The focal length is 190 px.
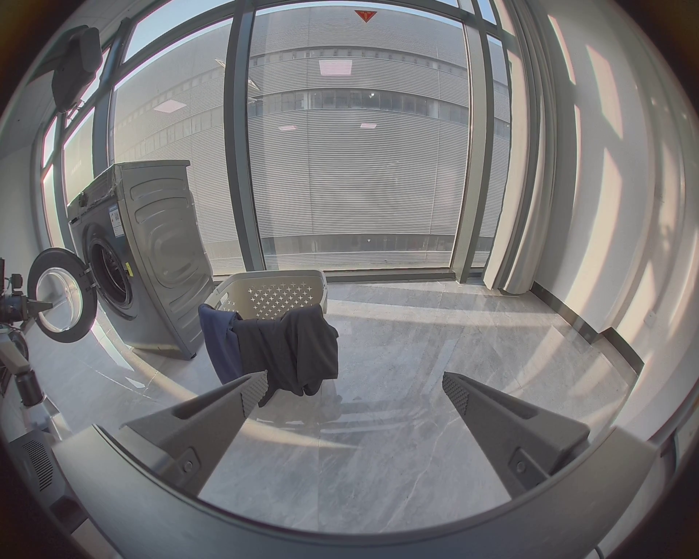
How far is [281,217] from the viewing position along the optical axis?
116.1cm

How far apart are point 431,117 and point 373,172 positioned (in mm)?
532

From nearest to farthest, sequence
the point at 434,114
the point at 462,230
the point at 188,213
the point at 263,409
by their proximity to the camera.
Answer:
the point at 263,409 < the point at 188,213 < the point at 434,114 < the point at 462,230

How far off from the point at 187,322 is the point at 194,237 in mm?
391

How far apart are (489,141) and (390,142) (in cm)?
61.7

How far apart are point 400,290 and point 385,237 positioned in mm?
374

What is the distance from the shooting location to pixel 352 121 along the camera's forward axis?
911 mm

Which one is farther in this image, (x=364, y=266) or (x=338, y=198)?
(x=364, y=266)

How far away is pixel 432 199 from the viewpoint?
3.820ft

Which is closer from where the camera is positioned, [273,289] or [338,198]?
[273,289]

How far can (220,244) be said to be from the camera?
119.3 centimetres

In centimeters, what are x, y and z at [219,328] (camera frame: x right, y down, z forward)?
(-34.7, 13.1, 43.8)

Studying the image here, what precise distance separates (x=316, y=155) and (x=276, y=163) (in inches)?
9.72

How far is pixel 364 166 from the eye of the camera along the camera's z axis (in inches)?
41.27

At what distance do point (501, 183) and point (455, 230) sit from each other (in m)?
0.483

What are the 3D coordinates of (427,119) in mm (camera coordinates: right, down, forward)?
(484, -999, 910)

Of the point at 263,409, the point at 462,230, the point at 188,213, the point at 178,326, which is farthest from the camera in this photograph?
the point at 462,230

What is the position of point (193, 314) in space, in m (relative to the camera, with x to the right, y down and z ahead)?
(-0.720, 0.160, 0.713)

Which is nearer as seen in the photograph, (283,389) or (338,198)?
(283,389)

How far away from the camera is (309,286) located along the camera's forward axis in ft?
2.321

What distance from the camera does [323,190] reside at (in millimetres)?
1102

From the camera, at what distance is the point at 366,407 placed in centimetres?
56.1

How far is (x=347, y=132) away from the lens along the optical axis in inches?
37.06
